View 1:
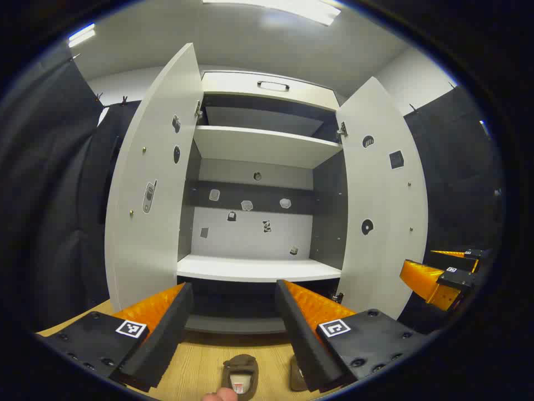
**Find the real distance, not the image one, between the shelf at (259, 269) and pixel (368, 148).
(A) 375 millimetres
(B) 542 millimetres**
(B) 542 millimetres

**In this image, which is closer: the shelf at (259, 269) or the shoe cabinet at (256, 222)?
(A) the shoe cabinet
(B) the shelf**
(B) the shelf

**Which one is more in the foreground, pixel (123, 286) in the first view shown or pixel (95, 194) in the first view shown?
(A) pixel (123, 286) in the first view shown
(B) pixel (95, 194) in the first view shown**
(A) pixel (123, 286) in the first view shown

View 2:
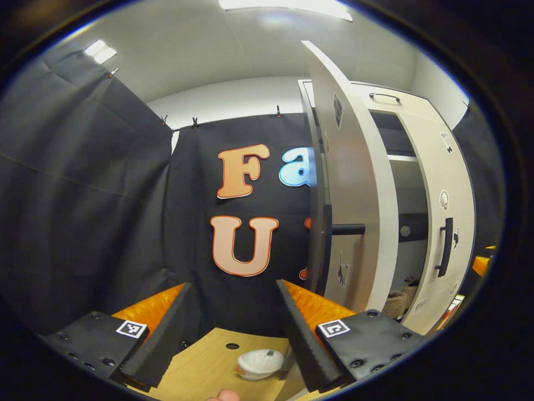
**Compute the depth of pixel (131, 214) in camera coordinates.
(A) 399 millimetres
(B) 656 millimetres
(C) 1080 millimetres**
(B) 656 millimetres

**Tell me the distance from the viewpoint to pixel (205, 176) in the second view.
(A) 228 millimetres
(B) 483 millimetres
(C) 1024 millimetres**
(C) 1024 millimetres

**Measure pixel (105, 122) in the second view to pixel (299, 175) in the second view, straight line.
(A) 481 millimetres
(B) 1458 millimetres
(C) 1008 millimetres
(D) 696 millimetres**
(C) 1008 millimetres

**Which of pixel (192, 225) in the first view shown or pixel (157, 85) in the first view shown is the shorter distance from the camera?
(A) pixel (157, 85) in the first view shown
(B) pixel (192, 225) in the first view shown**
(A) pixel (157, 85) in the first view shown

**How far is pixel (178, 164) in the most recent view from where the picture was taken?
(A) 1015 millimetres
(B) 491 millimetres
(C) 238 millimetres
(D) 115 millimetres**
(A) 1015 millimetres

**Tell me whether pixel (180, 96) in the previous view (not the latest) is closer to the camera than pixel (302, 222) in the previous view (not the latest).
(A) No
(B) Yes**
(B) Yes

